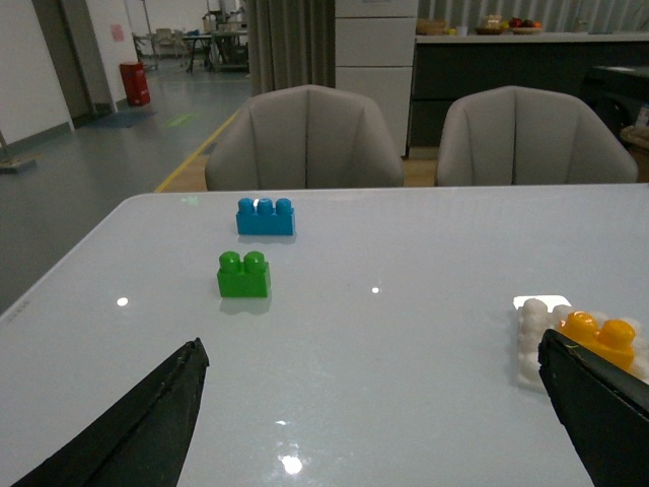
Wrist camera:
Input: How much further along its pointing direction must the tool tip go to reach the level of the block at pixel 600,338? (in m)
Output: 0.219 m along the approach axis.
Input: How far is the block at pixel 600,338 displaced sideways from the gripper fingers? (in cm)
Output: That's 26.3 cm right.
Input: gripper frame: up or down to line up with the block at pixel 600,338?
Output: Move the gripper down.
